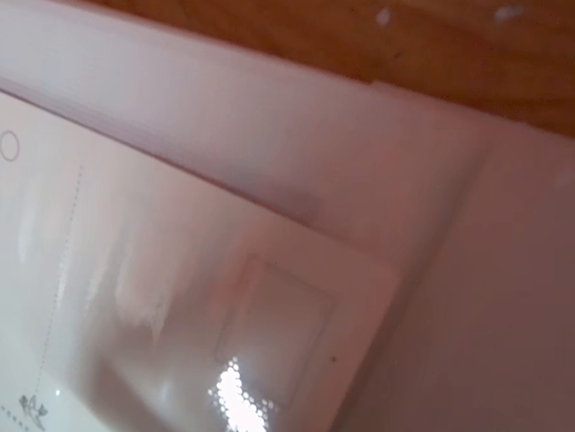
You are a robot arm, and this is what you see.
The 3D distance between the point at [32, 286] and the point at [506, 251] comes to 10 centimetres.
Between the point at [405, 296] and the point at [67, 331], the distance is 8 centimetres.
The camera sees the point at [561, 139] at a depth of 8 centimetres.
